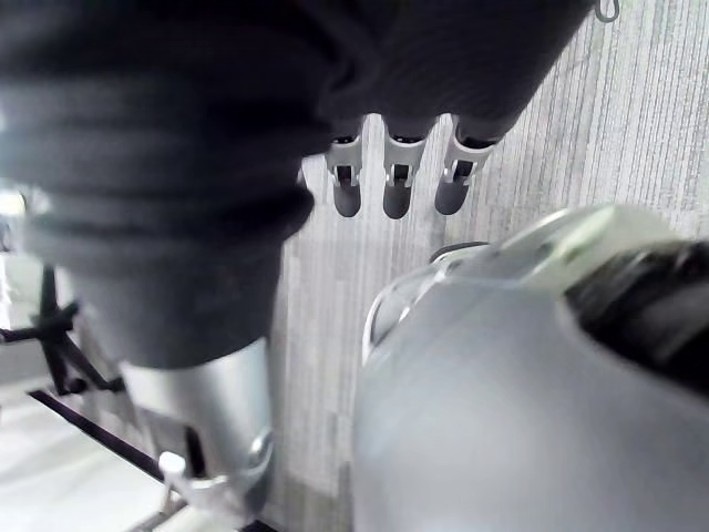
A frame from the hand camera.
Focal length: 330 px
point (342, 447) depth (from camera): 29 in
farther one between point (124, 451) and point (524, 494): Point (124, 451)
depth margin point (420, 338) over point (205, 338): 3 in
